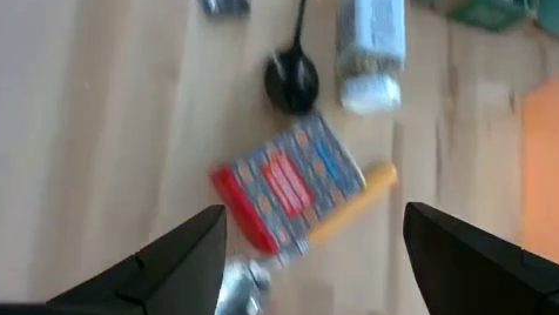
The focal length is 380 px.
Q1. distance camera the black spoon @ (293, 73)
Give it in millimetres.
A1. 279

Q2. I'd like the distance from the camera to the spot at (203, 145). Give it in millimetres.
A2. 281

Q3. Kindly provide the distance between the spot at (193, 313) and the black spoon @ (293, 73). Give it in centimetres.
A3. 22.2

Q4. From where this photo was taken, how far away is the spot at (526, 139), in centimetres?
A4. 35.4

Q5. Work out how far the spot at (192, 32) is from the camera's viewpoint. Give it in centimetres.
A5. 29.3

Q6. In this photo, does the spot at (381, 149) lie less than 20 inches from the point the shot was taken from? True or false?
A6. True.

